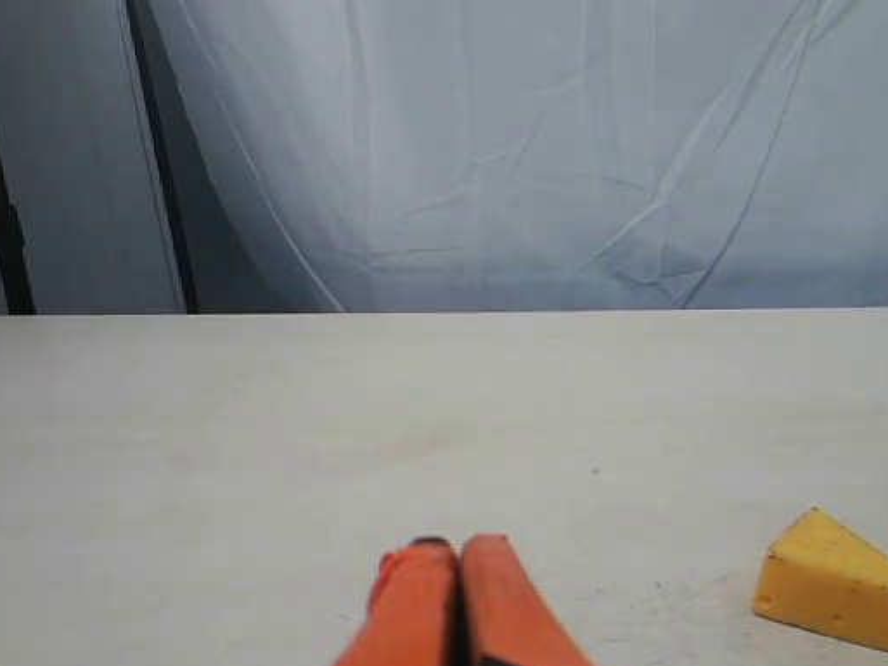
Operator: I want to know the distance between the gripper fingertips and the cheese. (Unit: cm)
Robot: 29.1 cm
